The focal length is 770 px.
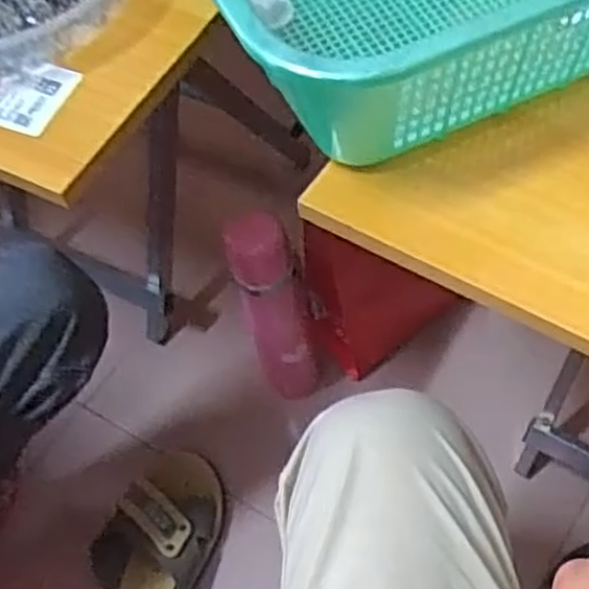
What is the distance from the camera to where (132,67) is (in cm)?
58.5

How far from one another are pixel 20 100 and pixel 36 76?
0.069 ft

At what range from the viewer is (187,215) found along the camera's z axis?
102.0cm

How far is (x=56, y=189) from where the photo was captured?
0.530 m

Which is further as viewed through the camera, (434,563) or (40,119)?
(40,119)

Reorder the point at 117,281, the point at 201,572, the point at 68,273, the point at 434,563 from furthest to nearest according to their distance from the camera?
the point at 117,281, the point at 201,572, the point at 68,273, the point at 434,563

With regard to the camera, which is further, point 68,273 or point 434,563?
point 68,273

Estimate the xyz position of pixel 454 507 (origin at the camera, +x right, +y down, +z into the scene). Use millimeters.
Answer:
(98, 130, 446)

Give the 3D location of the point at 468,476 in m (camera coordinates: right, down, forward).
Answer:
(0.111, 0.116, 0.466)

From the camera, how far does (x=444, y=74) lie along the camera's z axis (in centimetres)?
44.5

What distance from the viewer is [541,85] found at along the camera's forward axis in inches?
19.52

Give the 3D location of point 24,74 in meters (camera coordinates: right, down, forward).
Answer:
(-0.177, -0.142, 0.589)

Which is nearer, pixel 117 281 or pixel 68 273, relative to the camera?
pixel 68 273

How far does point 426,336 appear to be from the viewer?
98.6cm

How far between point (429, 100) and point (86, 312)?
1.123 feet

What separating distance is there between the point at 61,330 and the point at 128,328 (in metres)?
0.421

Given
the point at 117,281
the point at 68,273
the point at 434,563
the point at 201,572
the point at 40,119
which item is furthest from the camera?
the point at 117,281

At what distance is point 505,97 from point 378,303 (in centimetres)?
42.9

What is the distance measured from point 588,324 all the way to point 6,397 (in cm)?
44.6

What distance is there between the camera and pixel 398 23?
1.921ft

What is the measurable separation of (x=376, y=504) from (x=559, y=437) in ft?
1.516

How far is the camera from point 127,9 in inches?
23.95

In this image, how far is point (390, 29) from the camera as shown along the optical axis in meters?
0.583
